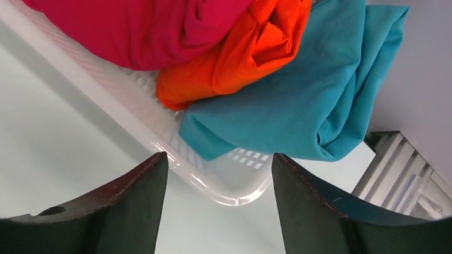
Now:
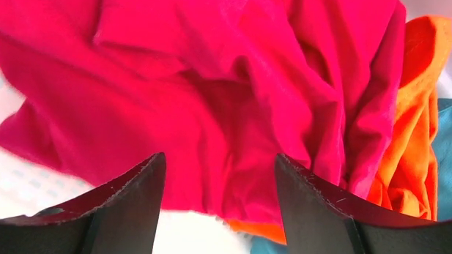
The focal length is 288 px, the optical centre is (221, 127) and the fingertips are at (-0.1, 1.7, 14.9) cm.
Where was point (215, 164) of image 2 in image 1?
[138, 14]
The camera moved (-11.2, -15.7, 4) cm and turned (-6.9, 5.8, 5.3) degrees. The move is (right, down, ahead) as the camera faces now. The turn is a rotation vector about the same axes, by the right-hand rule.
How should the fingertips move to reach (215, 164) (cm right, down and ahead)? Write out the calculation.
Same point in image 1: (138, 14)
Lens distortion: small
Corrected for the turn = (138, 14) rotated by (6.9, -5.8, -5.3) degrees = (87, -23)
Parallax in y = -23 - 164 = -187 px
Pixels from centre = -23 - 127 = -150 px
Depth = (focal length * move down - pixels from centre * move ahead) / parallax = (288 * (-15.7) - (-150) * 4) / (-187) = (-4521.6 - (-600)) / (-187) = -3921.6 / (-187) = 21.0 cm
Right of the camera = (x - centre x) * depth / focal length = (215 - 221) * 21.0 / 288 = -0.4 cm
Down from the camera = (y - centre y) * depth / focal length = (164 - 127) * 21.0 / 288 = 2.7 cm
Offset = (right, down, depth) - fingertips = (-0.4, 2.7, 21.0) - (-0.1, 1.7, 14.9) = (-0.3, 1.0, 6.1) cm
Would the fingertips close on that exact spot? no
